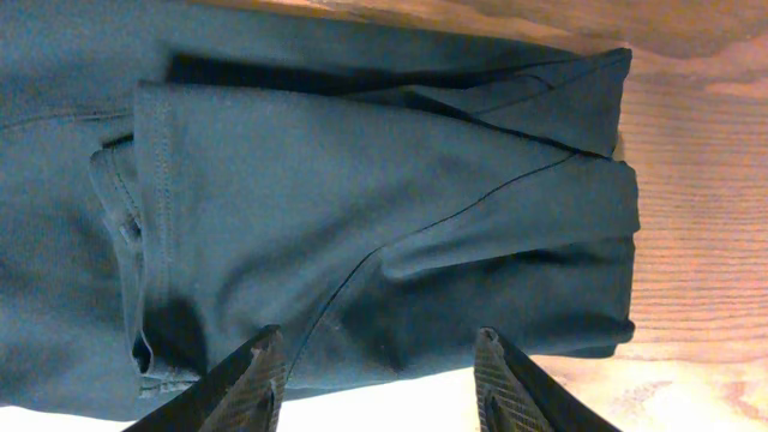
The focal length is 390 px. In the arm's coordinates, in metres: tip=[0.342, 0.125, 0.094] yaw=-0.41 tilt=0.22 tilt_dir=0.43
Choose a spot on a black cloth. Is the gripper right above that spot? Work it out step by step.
Black cloth: at (342, 180)
Where the gripper would land: (353, 240)
Gap right in the image ≈ -0.004 m
Gap up in the image ≈ 0.029 m
Image right, in the arm's axes = (cos(yaw), sin(yaw)) = (cos(-0.41), sin(-0.41)) = (0.917, -0.399)
Image up, in the arm's axes = (-sin(yaw), cos(yaw)) = (0.399, 0.917)
Move = gap right × image right + gap up × image up = -0.004 × (0.917, -0.399) + 0.029 × (0.399, 0.917) = (0.008, 0.028) m
Goal = tip + move = (0.342, 0.125) + (0.008, 0.028) = (0.350, 0.153) m
Distance to move = √(0.008² + 0.028²) = 0.029 m
Lined up (within 0.02 m)? 0.029 ≥ 0.02, so no
